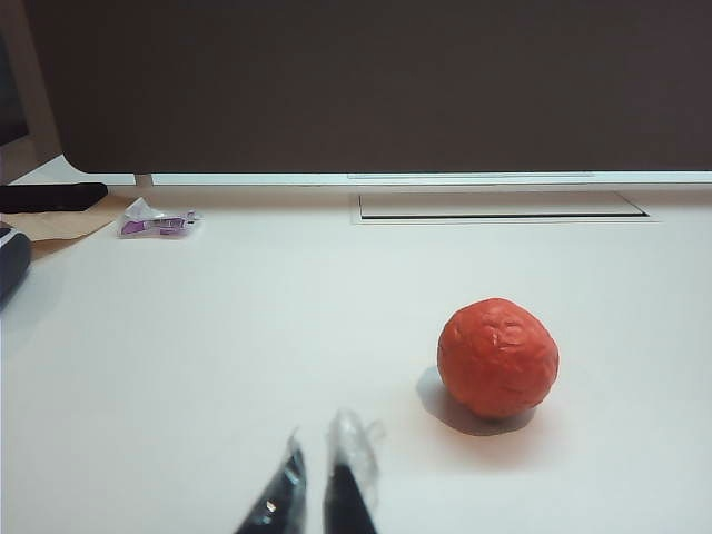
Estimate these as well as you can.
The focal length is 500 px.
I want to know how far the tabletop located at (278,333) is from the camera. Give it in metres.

Depth: 0.410 metres.

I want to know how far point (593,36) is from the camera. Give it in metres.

Depth: 0.648 metres.

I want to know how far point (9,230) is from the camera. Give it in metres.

Depth: 0.485 metres.

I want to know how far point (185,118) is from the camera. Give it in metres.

Depth: 0.673 metres.

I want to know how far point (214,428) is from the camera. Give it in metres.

Depth: 0.317 metres.

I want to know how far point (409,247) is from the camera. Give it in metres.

Depth: 0.560 metres.

